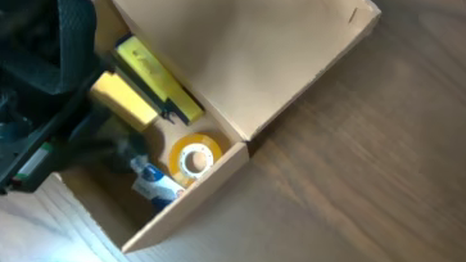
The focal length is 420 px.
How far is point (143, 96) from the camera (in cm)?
42.9
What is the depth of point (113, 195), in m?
0.430
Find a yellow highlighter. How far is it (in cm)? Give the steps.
Location: (167, 89)
Endpoints: (123, 42), (194, 120)
Size in pixels = √((194 - 123)² + (120 - 42)²) = 105 px
Real size ≈ 10.8 cm
Distance from the camera = focal length · real size / size in pixels = 420 · 10.8 / 105 = 43.2 cm
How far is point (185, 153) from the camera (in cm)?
43.3
